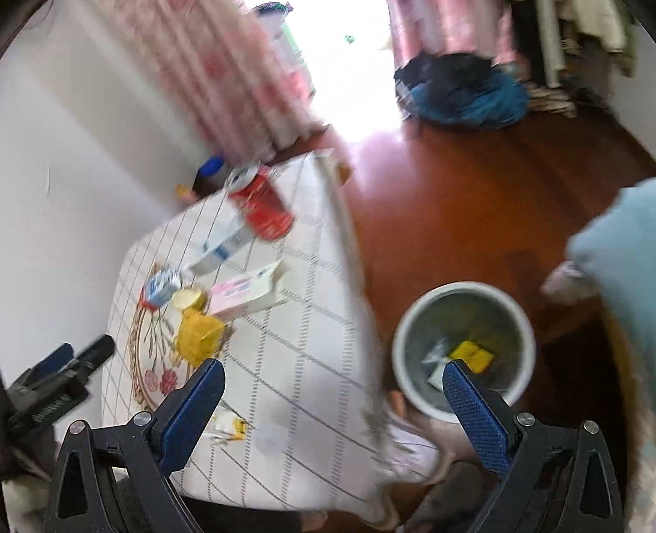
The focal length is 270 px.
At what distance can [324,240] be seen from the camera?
0.370 metres

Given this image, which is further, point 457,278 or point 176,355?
point 457,278

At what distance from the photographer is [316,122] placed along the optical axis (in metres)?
1.281

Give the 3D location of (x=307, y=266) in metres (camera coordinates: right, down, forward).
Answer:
(-0.028, 0.000, 0.358)

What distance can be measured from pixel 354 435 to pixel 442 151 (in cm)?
109.5

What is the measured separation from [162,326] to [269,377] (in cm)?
24.2

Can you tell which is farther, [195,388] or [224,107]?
[224,107]

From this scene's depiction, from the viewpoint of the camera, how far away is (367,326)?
338 mm

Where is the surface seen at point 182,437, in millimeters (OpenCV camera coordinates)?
(-47, 54, 64)

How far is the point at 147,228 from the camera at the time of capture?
0.929 m

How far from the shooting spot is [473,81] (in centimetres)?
80.1

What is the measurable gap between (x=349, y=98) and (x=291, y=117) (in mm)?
521

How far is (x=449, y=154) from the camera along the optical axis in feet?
3.162

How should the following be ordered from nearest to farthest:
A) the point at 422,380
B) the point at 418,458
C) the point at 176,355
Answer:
the point at 418,458
the point at 176,355
the point at 422,380

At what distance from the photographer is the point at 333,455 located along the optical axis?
23.0cm

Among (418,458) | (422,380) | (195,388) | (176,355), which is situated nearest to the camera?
(195,388)

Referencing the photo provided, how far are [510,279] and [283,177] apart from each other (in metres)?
0.670

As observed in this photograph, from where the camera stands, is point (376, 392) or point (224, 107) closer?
point (376, 392)

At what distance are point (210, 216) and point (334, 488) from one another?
0.498 meters

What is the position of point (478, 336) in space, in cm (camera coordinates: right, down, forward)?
(33.2, 14.9, 51.4)

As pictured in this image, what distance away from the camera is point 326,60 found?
6.576 ft

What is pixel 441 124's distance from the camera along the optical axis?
3.533 feet

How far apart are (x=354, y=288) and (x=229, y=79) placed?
1134mm
